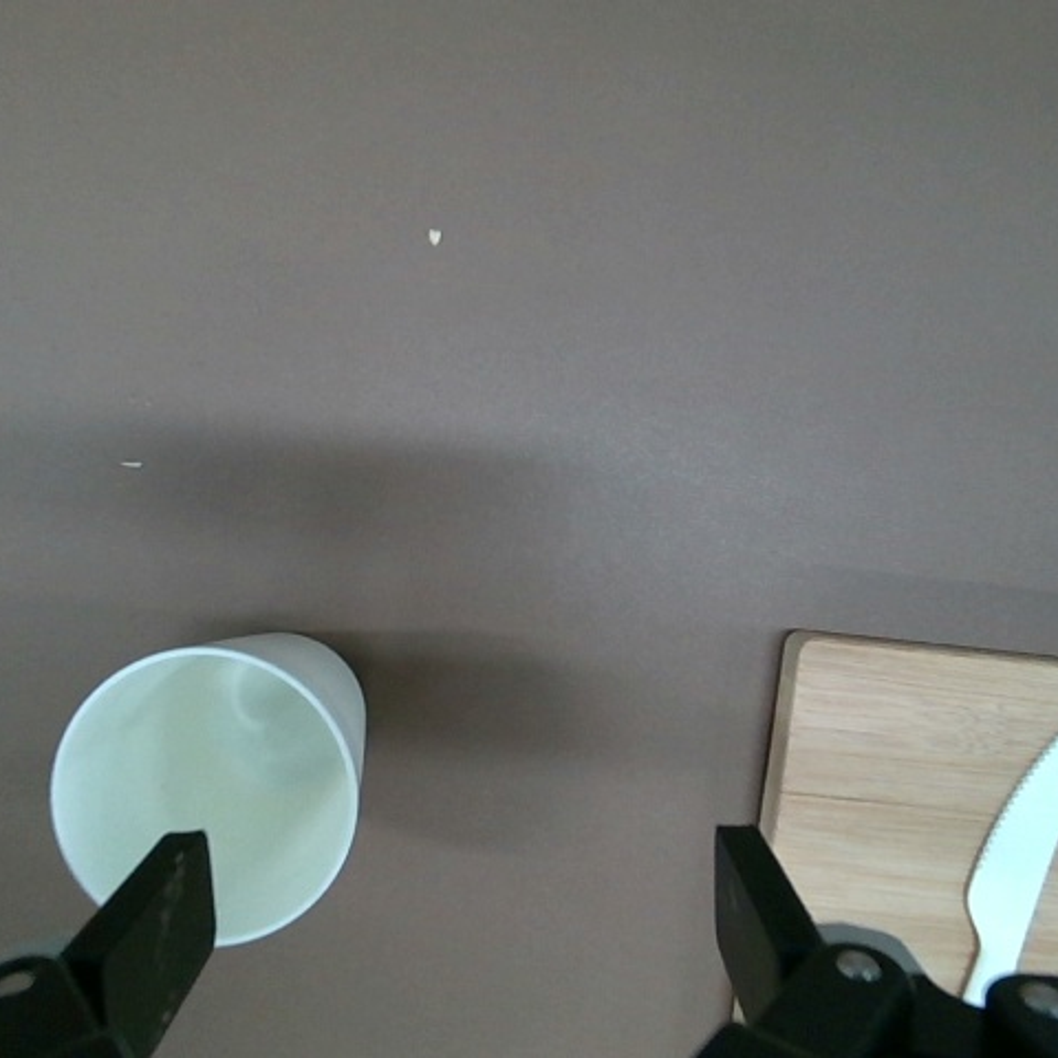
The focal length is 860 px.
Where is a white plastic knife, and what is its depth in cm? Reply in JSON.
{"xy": [1023, 849], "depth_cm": 28.1}
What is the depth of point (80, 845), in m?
0.214
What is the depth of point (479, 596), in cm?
28.9
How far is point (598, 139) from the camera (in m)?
0.283
